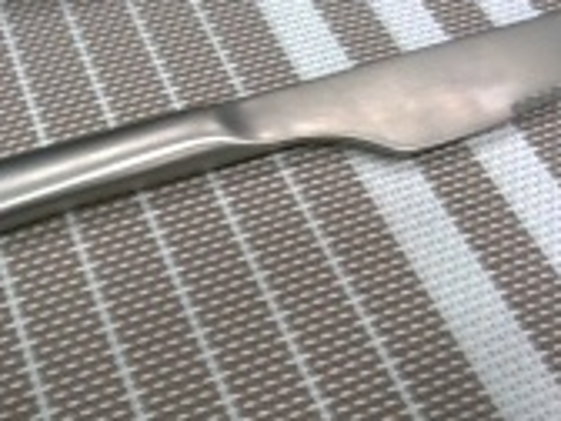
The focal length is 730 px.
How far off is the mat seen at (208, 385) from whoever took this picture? about 10.8 centimetres
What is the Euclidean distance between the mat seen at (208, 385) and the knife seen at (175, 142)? about 4.2 centimetres
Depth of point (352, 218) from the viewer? about 12.7 centimetres
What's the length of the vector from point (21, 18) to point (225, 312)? about 7.6 centimetres
